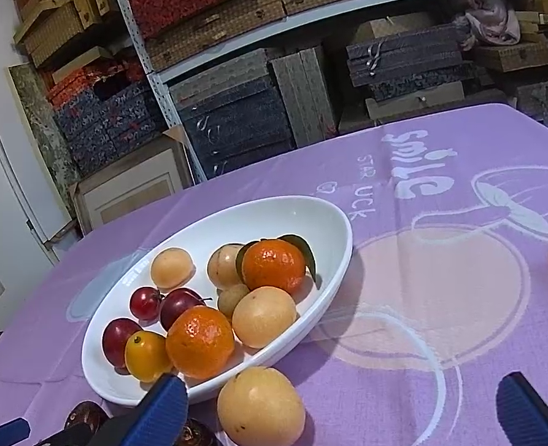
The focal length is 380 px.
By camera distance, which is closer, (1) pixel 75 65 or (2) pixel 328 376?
(2) pixel 328 376

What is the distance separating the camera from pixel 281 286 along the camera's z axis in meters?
0.27

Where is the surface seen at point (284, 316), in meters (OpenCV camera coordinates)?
(0.006, 0.060, 0.238)

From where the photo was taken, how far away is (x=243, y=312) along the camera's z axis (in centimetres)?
24.0

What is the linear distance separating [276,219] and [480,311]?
22.7 cm

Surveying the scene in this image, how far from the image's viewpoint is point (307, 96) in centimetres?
133.0

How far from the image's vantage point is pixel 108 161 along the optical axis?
162.8cm

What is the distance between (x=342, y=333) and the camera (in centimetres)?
24.2

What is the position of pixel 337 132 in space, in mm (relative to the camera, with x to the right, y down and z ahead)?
(225, -339, 1361)

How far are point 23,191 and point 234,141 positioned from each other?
0.96 m

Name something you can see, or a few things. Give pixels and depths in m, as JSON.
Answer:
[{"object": "white oval plate", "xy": [328, 223], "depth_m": 0.322}, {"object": "yellow round fruit", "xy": [260, 408], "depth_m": 0.165}]

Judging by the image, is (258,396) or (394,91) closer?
(258,396)

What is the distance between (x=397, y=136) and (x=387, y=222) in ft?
0.89

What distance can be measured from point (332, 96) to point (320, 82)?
0.08m

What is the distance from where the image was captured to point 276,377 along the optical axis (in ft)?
0.59

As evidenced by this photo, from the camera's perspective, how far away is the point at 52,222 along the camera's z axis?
151.6 cm

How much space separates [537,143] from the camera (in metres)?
0.38

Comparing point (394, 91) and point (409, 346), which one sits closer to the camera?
point (409, 346)
